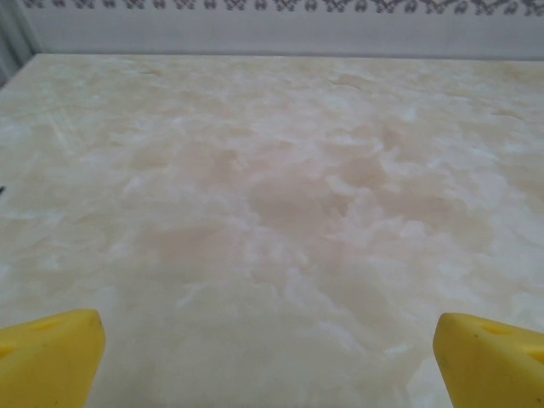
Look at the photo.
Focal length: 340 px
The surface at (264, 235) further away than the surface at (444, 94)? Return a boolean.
False

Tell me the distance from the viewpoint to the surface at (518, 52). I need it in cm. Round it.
42 cm

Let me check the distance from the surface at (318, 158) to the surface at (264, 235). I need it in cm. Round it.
9 cm

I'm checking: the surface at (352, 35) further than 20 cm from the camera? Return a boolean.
True

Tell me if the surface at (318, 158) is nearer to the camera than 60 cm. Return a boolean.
True

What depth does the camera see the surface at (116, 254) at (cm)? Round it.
21 cm

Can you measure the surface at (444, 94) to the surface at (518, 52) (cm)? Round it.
18 cm

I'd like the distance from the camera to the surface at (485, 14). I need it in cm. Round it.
39 cm

